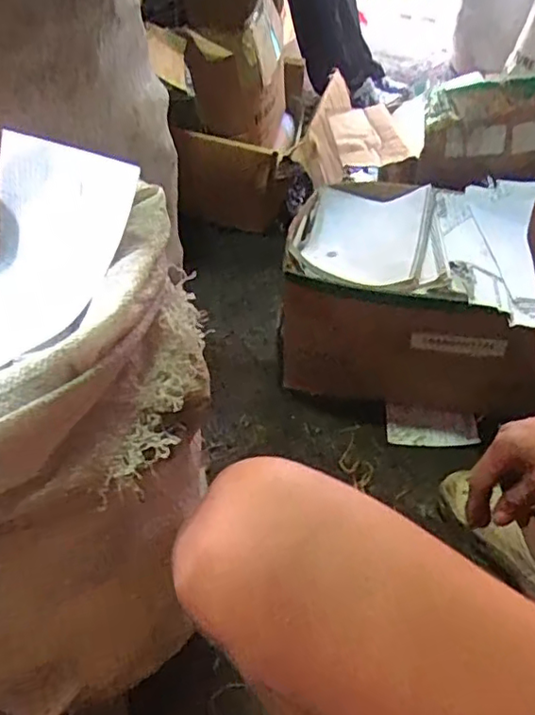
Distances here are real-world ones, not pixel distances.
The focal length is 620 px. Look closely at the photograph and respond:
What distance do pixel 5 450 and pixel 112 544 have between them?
168 millimetres

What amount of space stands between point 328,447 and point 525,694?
625 millimetres

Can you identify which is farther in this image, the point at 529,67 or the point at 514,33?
the point at 514,33

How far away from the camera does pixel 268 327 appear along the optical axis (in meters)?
1.138

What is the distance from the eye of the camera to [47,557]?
44.7 cm

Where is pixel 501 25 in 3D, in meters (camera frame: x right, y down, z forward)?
(0.617, -0.875, 1.601)

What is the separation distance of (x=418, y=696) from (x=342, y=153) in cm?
93.6

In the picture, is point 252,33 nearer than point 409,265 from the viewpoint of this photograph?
No

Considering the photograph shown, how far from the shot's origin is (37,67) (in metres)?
0.554

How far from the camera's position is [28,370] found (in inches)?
13.94

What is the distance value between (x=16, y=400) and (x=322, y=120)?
113.2cm

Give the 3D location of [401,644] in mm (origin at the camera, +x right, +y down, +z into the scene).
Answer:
(71, 151, 330)

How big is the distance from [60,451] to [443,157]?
849 mm

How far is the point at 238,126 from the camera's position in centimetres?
130.1

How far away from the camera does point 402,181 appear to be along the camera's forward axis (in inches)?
40.38

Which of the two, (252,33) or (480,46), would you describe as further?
(480,46)

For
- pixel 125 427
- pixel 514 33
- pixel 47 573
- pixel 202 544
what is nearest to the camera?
pixel 202 544

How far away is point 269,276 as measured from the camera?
1.239 meters

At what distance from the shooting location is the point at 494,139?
3.246 feet

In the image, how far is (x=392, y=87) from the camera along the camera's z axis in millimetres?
1905

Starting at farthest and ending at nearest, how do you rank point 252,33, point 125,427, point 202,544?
point 252,33 → point 125,427 → point 202,544

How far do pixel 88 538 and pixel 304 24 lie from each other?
1.374 metres

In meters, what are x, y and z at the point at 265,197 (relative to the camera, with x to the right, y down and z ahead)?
(-0.004, -0.340, 1.313)
